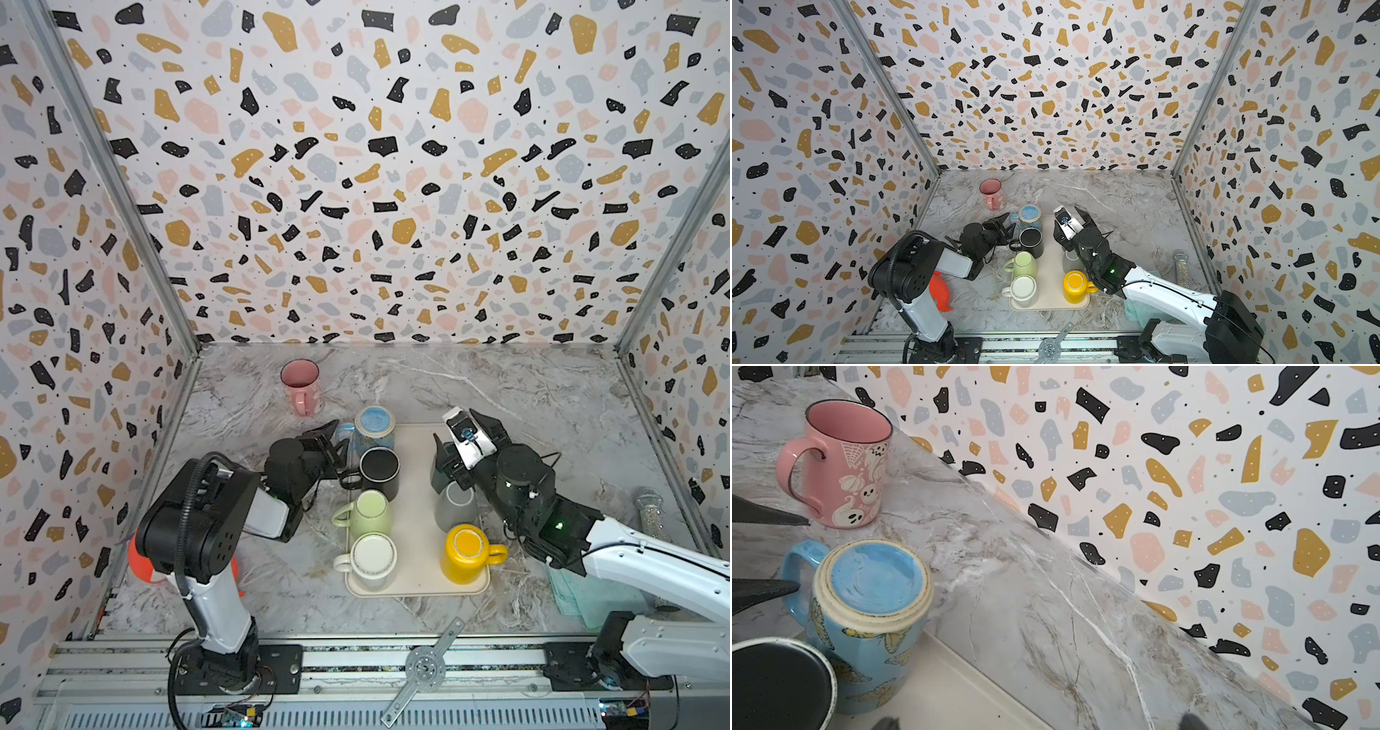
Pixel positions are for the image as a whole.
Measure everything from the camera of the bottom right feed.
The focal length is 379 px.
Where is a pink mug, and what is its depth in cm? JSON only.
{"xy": [844, 465], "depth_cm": 40.6}
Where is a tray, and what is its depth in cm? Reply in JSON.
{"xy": [992, 711], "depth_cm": 36.2}
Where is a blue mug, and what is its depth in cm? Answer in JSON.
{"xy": [872, 606], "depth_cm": 26.3}
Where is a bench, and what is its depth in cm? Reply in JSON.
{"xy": [1092, 641], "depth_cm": 48.6}
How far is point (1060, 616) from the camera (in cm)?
49.4
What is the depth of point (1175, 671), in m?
0.503
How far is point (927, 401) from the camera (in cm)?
66.0
